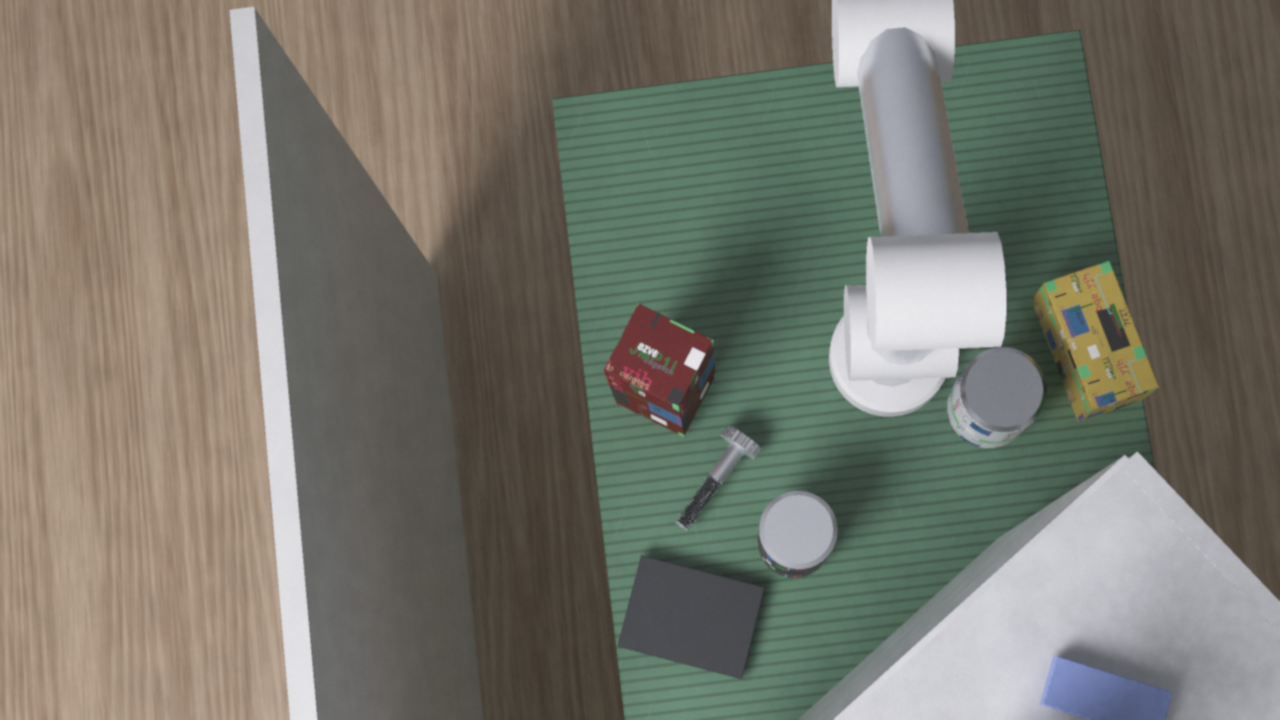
How much distance separates the camera from the box @ 1094,341? Answer: 1.69 m
Determine whether the can @ 996,397 is located at a distance greater than 2 m from the camera. Answer: nope
Depth to point 469,346, please. Answer: 2.49 m
Does the camera see point 1253,638 at a greater distance than point 1160,421? Answer: nope
Identify the one closer to the camera: the block @ 1101,694 or point 1216,363. Answer: the block @ 1101,694
Compare the depth of point 122,459 and point 1050,618. Which is farther? Answer: point 122,459
